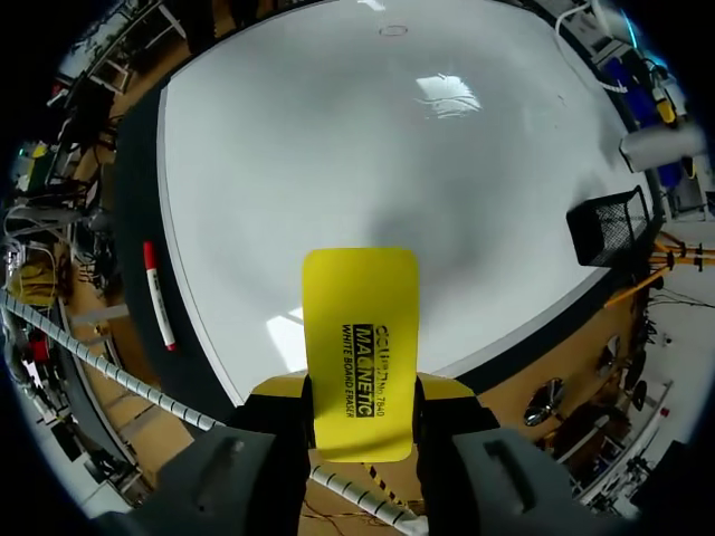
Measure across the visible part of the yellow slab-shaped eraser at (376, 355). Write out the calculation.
Physical size ~ 4.3 cm
Edge pixels: (307, 355), (416, 355)
Size in pixels = 416 - 307 = 109 px
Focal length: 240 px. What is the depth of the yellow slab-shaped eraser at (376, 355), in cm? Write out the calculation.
Distance from the camera = focal length * physical size / size in pixels = 240 * 4.3 / 109 = 9.5 cm
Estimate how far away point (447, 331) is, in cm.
21.2
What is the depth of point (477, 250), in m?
0.206
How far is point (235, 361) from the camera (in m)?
0.217
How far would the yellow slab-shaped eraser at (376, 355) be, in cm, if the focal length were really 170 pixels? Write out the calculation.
Distance from the camera = focal length * physical size / size in pixels = 170 * 4.3 / 109 = 6.7 cm
